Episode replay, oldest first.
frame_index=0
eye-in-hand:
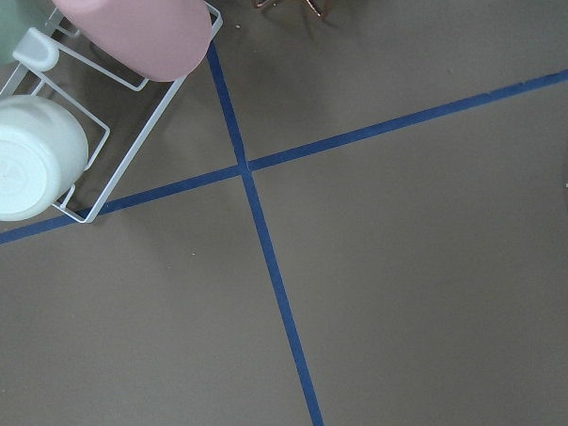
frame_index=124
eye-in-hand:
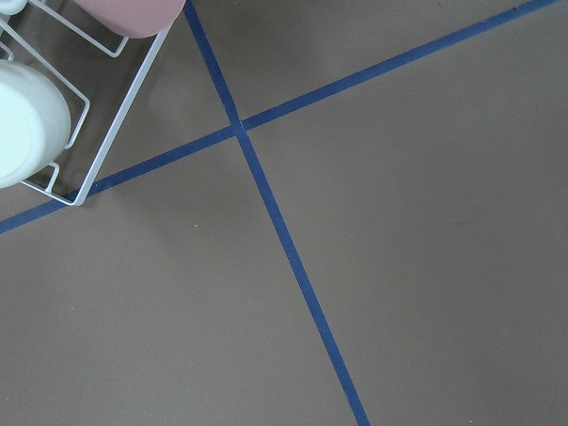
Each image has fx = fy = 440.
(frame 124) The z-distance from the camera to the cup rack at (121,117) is 381 millimetres.
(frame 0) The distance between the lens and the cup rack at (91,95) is 411 millimetres.
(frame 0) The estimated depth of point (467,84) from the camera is 408 millimetres.
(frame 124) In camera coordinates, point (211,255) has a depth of 386 millimetres.
